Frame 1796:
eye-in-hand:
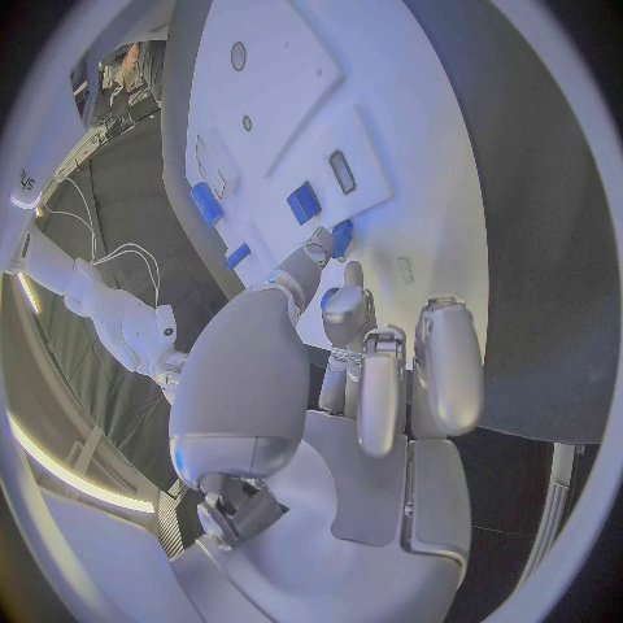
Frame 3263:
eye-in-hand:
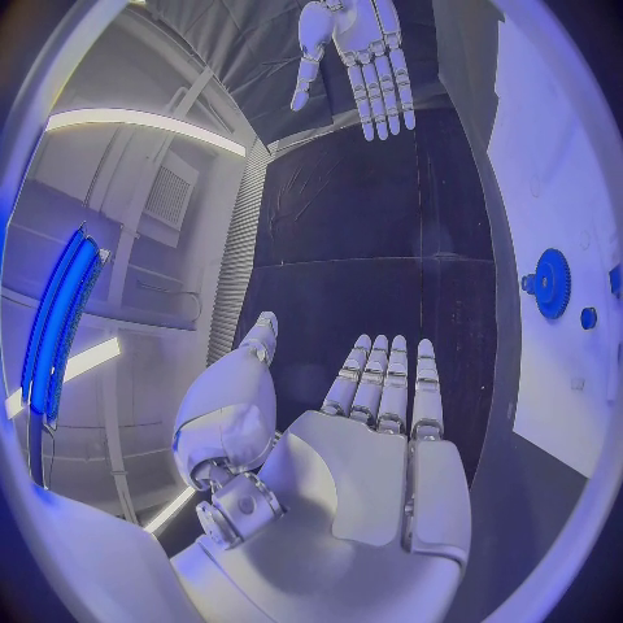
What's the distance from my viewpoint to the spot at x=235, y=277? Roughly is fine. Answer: 1.07 m.
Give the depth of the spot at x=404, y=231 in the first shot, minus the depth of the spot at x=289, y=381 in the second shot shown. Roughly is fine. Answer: -0.68 m.
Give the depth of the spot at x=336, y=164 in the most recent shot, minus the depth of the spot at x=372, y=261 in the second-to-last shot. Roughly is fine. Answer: 0.67 m.
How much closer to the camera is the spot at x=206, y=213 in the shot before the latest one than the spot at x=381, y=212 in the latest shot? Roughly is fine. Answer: 0.44 m.
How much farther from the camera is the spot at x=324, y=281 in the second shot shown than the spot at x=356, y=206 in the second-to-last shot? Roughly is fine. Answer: 0.65 m.
